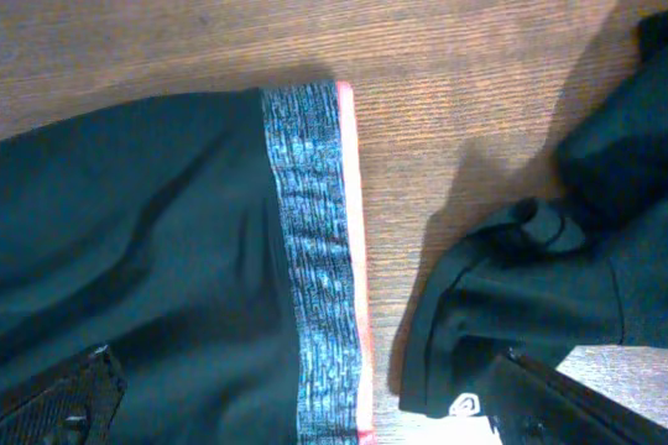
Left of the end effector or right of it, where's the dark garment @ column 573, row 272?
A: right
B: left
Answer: A
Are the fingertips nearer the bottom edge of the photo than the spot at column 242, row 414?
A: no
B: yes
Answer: A
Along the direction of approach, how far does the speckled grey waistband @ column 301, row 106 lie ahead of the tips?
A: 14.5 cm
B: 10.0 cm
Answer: A
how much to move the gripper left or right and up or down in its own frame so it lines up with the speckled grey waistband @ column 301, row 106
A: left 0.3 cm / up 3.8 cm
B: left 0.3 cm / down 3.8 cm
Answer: A
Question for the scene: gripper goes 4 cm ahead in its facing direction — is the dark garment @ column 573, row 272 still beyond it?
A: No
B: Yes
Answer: B
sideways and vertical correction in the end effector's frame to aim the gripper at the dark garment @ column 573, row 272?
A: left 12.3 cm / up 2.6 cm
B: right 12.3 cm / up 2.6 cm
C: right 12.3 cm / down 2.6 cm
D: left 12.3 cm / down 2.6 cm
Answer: C
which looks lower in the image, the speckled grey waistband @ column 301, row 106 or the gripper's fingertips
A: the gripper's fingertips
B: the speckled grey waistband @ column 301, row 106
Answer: A
